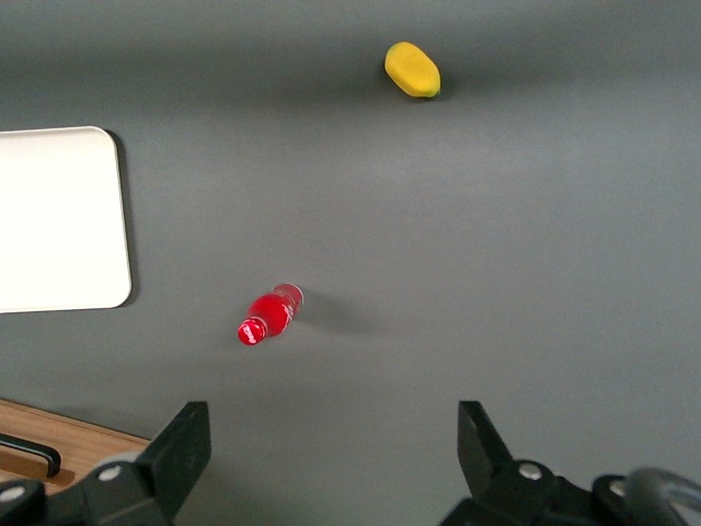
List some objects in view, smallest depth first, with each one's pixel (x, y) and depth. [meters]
- red bottle: [271, 313]; 0.493 m
- yellow mango: [409, 67]; 0.539 m

